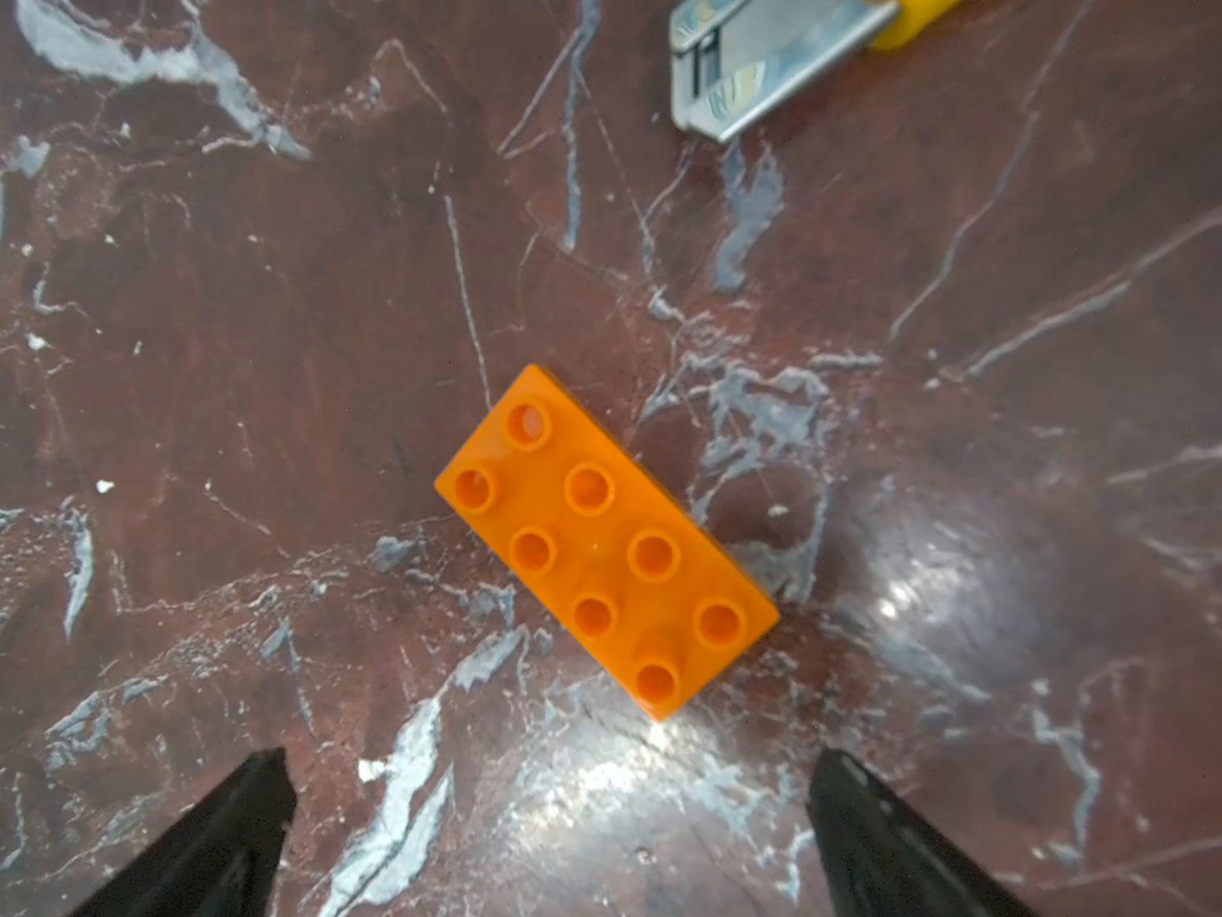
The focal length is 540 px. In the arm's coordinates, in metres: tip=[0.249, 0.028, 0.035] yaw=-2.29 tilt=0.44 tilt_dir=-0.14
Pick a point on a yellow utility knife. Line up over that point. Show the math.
Yellow utility knife: at (747, 48)
Spot straight below the gripper: (578, 701)
Offset right in the image: about 0.029 m
Offset up in the image: about 0.112 m
Image right, in the arm's axes = (cos(yaw), sin(yaw)) = (cos(-2.29), sin(-2.29)) = (-0.659, -0.752)
Image up, in the arm's axes = (-sin(yaw), cos(yaw)) = (0.752, -0.659)
Move = offset right * image right + offset up * image up = 0.029 * (-0.659, -0.752) + 0.112 * (0.752, -0.659) = (0.065, -0.096) m
Goal = tip + move = (0.249, 0.028) + (0.065, -0.096) = (0.314, -0.068) m
Distance to move = sqrt(0.065^2 + (-0.096)^2) = 0.116 m
Lined up before moving (within 0.02 m)? 0.116 >= 0.02, so no
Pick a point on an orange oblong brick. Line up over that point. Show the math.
Orange oblong brick: at (566, 507)
Spot straight below the gripper: (578, 701)
Offset right in the image: about 0.001 m
Offset up in the image: about 0.043 m
Image right, in the arm's axes = (cos(yaw), sin(yaw)) = (cos(-2.29), sin(-2.29)) = (-0.659, -0.752)
Image up, in the arm's axes = (-sin(yaw), cos(yaw)) = (0.752, -0.659)
Move = offset right * image right + offset up * image up = 0.001 * (-0.659, -0.752) + 0.043 * (0.752, -0.659) = (0.032, -0.029) m
Goal = tip + move = (0.249, 0.028) + (0.032, -0.029) = (0.281, -0.001) m
Distance to move = sqrt(0.032^2 + (-0.029)^2) = 0.043 m
Lined up before moving (within 0.02 m)? 0.043 >= 0.02, so no
